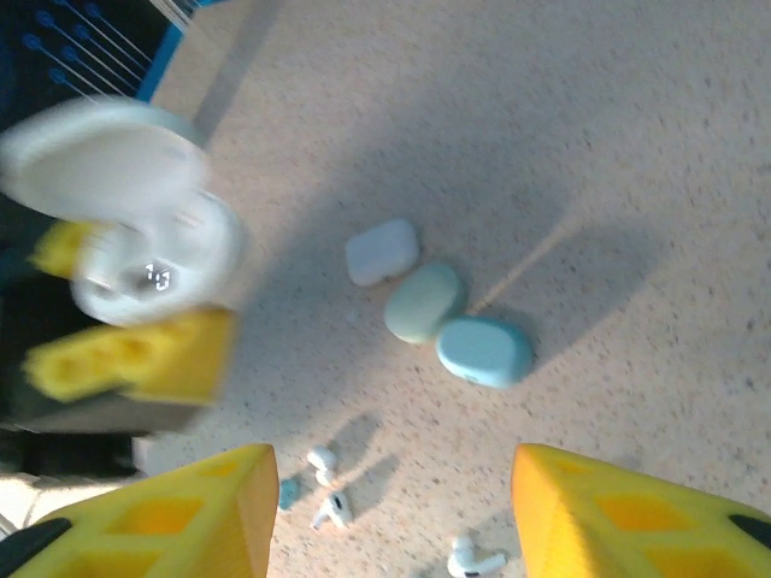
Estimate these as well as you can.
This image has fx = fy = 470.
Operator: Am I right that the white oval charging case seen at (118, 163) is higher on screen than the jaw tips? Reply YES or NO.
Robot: YES
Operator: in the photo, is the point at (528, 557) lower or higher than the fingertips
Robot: Lower
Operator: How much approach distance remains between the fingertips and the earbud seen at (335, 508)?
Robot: About 146 millimeters
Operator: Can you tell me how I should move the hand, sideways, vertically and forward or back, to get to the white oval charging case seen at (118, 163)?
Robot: Left by 87 millimeters, up by 44 millimeters and forward by 83 millimeters
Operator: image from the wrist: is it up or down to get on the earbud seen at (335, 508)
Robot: Down
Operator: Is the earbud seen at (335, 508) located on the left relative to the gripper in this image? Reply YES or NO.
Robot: YES
